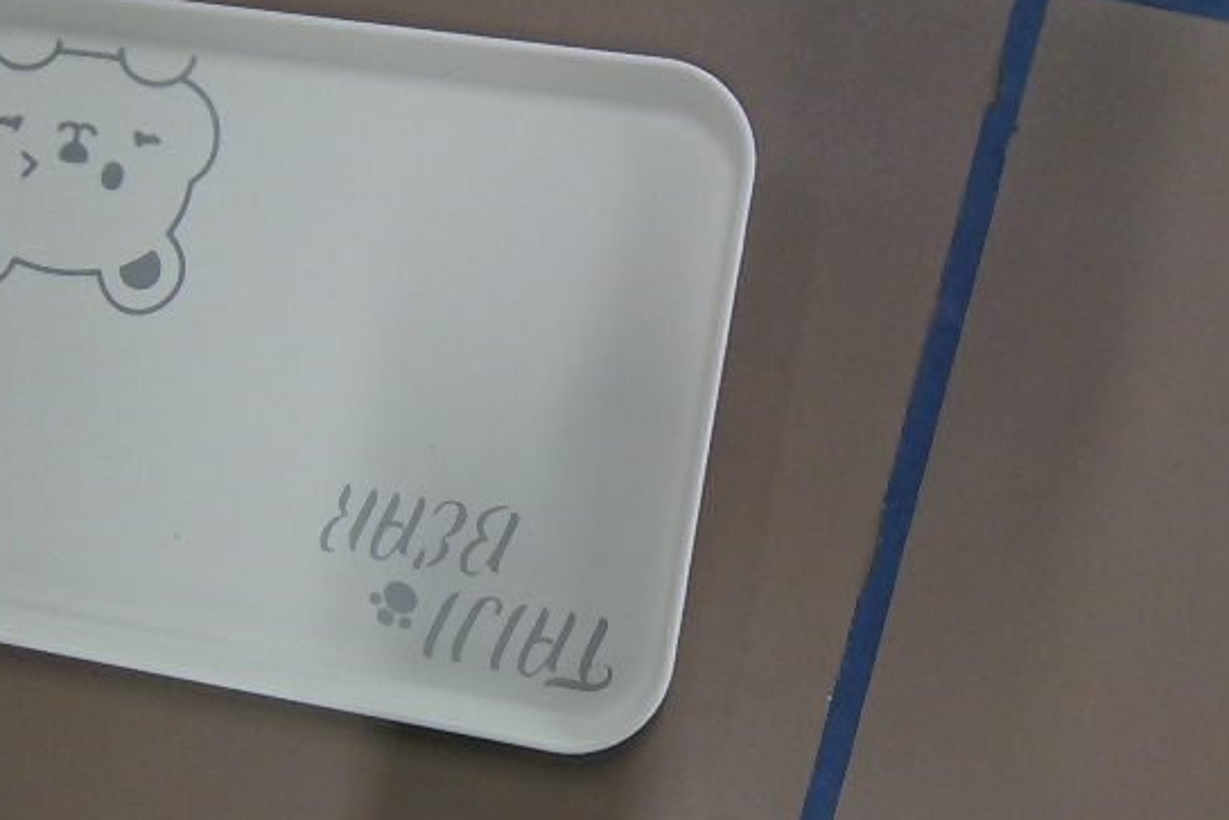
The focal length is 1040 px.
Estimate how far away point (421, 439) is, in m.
0.349
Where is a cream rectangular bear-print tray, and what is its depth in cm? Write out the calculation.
Pixel: (317, 328)
Opposite edges: (256, 692), (335, 21)
Apparent span = sqrt((335 - 256)^2 + (692 - 21)^2) = 676 px
Real span ≈ 22.6 cm
Distance from the camera = focal length * real span / apparent span = 1040 * 22.6 / 676 = 34.8 cm
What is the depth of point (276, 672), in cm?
35.1
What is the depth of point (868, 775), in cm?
33.4
